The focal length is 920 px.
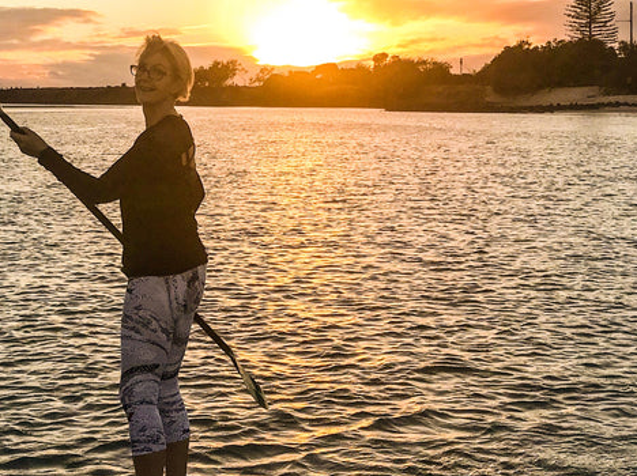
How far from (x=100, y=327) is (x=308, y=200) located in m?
21.3

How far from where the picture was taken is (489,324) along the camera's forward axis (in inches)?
591

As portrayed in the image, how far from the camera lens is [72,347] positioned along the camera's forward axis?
13235 millimetres

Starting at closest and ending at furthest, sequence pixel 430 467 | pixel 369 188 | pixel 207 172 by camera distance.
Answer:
pixel 430 467 < pixel 369 188 < pixel 207 172

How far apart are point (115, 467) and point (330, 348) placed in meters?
5.10

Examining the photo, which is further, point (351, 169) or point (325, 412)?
point (351, 169)

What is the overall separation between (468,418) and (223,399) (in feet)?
9.20

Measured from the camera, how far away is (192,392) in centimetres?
1136

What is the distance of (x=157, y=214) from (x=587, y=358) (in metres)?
8.78

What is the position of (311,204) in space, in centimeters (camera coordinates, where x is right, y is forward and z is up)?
(-31, 3403, 125)

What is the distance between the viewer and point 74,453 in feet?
29.9

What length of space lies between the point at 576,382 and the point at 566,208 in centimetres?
2032

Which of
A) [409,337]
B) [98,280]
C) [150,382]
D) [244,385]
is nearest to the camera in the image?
[150,382]

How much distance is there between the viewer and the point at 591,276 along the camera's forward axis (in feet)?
63.5

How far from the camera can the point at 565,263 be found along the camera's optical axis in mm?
20999

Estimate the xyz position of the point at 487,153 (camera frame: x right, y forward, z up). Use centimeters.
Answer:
(1148, 6408, 590)

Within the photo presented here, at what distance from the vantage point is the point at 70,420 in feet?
33.0

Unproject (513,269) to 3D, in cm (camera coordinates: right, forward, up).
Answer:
(408, 2014, -63)

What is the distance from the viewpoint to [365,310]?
16085 millimetres

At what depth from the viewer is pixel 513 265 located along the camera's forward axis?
20652 mm

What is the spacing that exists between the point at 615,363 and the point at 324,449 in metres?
5.11

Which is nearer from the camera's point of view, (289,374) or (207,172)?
(289,374)

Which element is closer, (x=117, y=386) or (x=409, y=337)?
(x=117, y=386)
